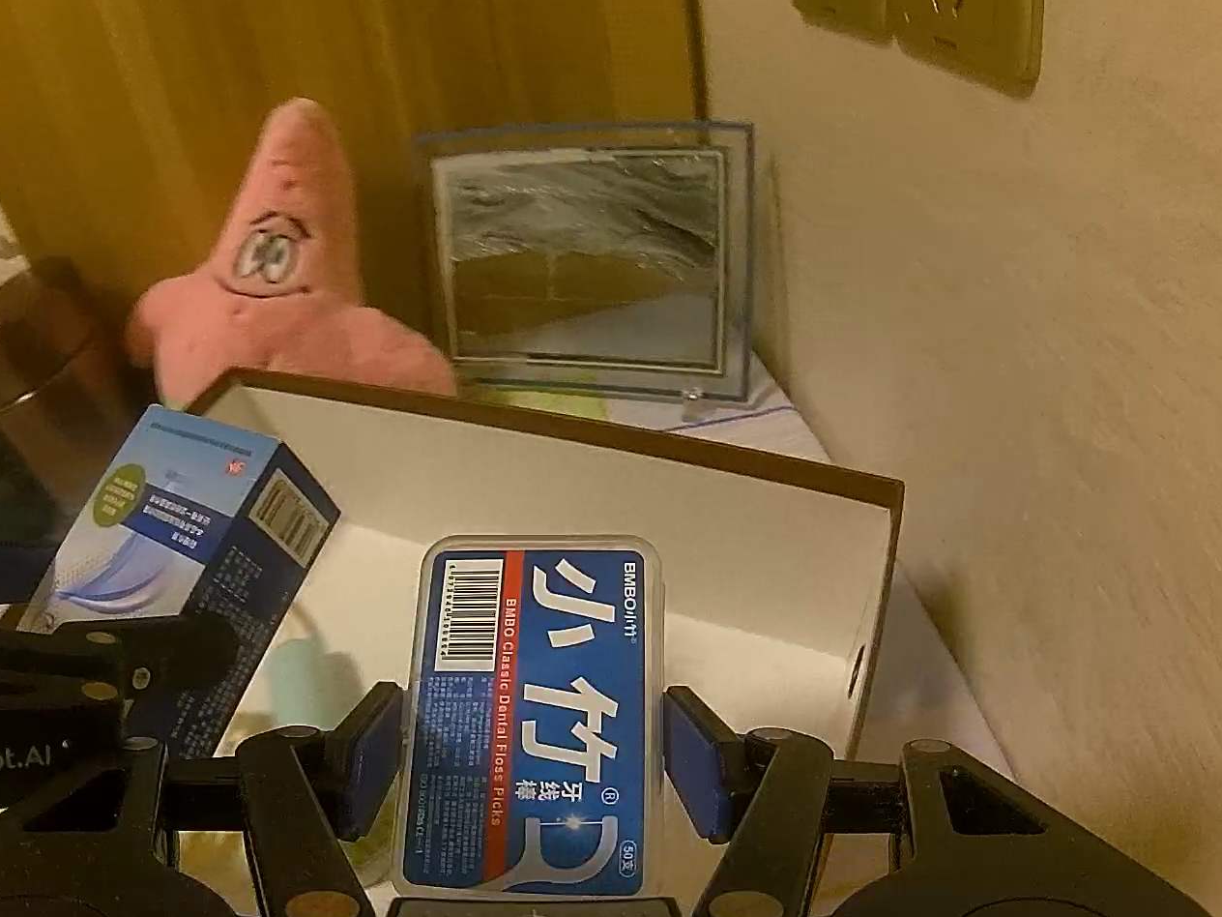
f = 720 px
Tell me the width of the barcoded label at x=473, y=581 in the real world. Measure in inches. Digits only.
0.4
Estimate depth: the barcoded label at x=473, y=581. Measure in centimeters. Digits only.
14.2
